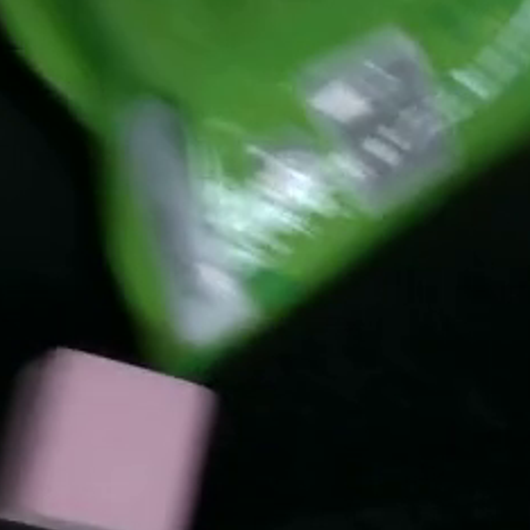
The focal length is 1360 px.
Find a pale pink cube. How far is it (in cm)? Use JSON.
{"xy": [107, 436], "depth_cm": 31.6}
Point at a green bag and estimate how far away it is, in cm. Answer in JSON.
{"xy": [297, 30], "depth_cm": 33.7}
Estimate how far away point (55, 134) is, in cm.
36.4
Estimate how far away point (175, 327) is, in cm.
33.1
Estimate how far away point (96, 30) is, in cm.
34.2
